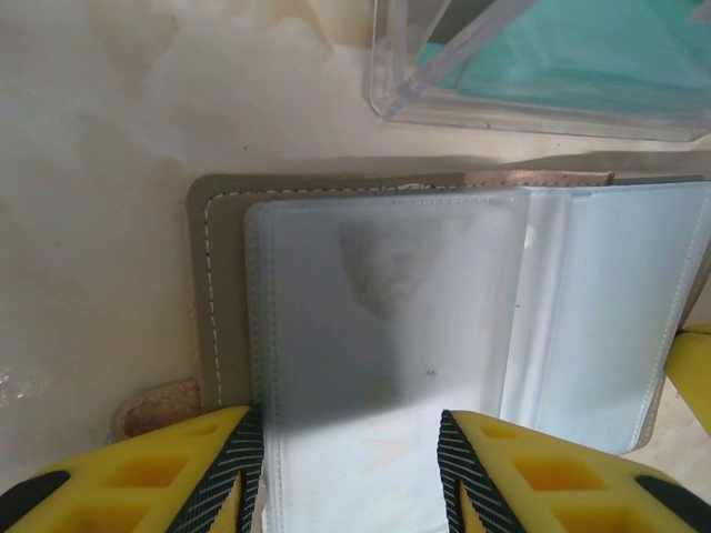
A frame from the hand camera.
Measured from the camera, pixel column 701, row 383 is 13.5 centimeters away.
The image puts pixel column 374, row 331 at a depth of 9.2 centimeters.
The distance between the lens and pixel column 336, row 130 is 8.6 centimeters.
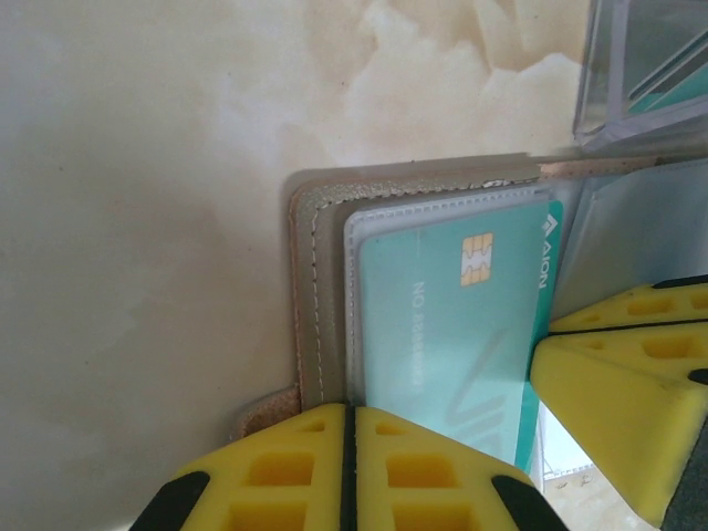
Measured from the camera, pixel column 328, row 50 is 7.1 centimeters away.
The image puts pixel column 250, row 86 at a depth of 6.8 centimeters.
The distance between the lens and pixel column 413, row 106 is 8.2 centimeters.
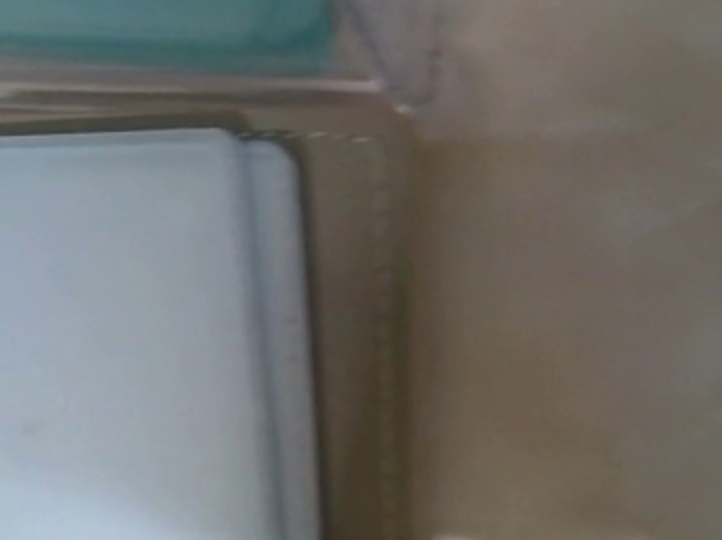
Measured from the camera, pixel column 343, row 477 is 9.9 centimeters away.
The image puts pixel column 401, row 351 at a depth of 10.0 centimeters.
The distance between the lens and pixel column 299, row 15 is 8.2 centimeters.
